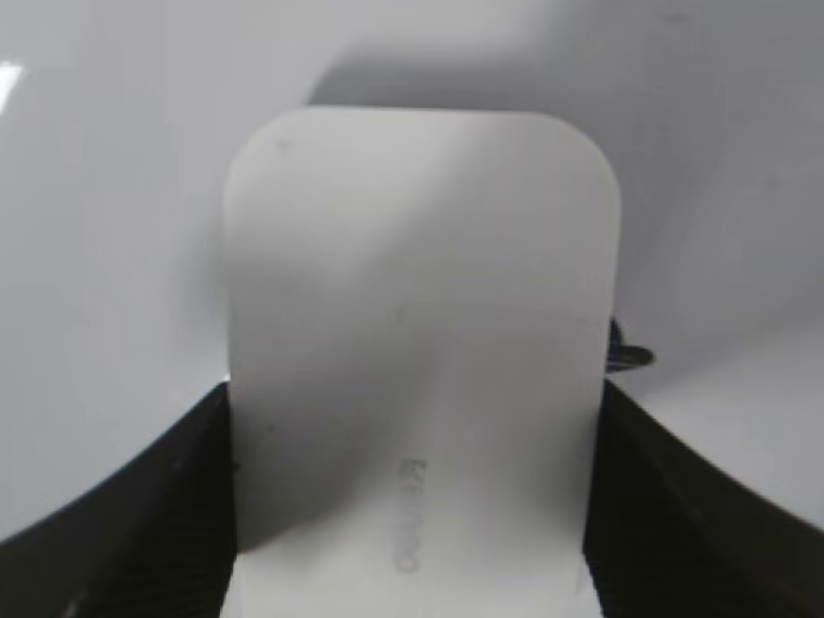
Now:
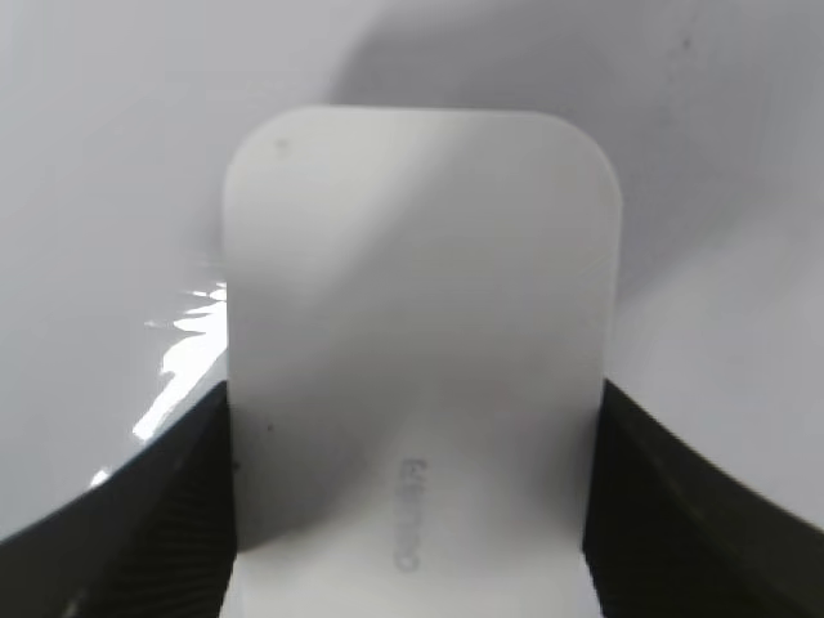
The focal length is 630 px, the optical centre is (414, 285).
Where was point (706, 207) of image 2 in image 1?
[738, 144]
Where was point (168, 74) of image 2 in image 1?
[72, 30]
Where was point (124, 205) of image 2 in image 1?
[47, 186]
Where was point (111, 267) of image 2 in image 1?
[43, 257]
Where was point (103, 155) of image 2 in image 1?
[18, 131]
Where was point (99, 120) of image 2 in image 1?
[9, 91]
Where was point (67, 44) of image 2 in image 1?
out of view
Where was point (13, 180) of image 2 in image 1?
out of view
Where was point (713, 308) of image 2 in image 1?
[757, 272]
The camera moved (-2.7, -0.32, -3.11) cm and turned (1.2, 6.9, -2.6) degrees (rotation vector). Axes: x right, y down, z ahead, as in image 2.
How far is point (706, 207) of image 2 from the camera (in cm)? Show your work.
Same point in image 1: (738, 144)
Lens distortion: small
With the camera's turn undone = (738, 144) rotated by (-1.2, -6.9, 2.6) degrees = (651, 177)
Shift in x = 651 − 706 = -55 px
Pixels from centre = 651 − 414 = 237 px
Depth = (focal length × move right − pixels from centre × move ahead) ÷ shift = (630 × (-2.7) − 237 × (-3.11)) ÷ (-55) = (-1701 − (-737.07)) ÷ (-55) = -963.93 ÷ (-55) = 17.5 cm
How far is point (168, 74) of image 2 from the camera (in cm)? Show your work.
Same point in image 1: (72, 30)
Lens distortion: small
With the camera's turn undone = (72, 30) rotated by (-1.2, -6.9, 2.6) degrees = (-17, 8)
Shift in x = -17 − 168 = -185 px
Pixels from centre = -17 − 414 = -431 px
Depth = (focal length × move right − pixels from centre × move ahead) ÷ shift = (630 × (-2.7) − (-431) × (-3.11)) ÷ (-185) = (-1701 − 1340.41) ÷ (-185) = -3041.41 ÷ (-185) = 16.4 cm
